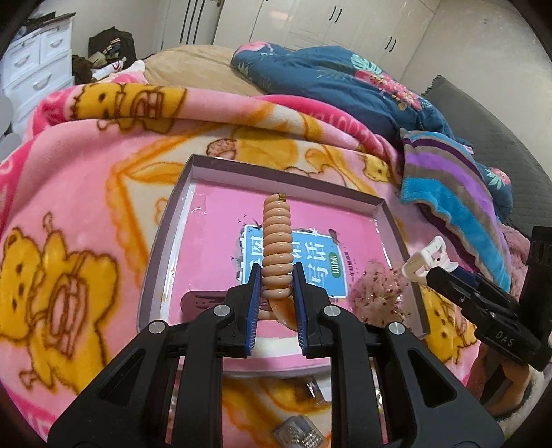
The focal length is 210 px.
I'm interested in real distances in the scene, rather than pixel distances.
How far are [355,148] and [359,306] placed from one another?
14.72 inches

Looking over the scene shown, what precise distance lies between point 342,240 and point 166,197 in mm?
236

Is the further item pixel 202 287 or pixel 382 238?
pixel 382 238

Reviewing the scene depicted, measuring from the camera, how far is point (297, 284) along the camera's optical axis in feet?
0.319

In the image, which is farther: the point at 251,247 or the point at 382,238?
the point at 382,238

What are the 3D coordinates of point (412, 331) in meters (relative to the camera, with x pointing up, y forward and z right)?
(-0.148, 0.211, 0.181)

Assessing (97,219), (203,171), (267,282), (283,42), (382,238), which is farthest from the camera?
(283,42)

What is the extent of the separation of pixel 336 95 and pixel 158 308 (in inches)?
22.05

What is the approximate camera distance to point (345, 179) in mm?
385

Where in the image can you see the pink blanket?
(86, 193)

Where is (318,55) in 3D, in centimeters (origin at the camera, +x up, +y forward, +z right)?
(50.6, 50.0, 13.1)

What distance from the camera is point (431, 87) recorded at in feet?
4.598

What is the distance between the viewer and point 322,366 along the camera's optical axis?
0.466ft

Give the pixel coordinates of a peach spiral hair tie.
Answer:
[277,241]

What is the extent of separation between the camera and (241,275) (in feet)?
0.676

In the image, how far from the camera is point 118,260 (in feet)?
0.558

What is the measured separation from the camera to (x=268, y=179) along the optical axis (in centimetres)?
28.0

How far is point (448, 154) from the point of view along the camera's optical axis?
1.057 feet

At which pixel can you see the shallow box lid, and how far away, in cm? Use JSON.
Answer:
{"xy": [380, 203], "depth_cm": 32.8}

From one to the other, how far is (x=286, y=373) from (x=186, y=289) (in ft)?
0.380
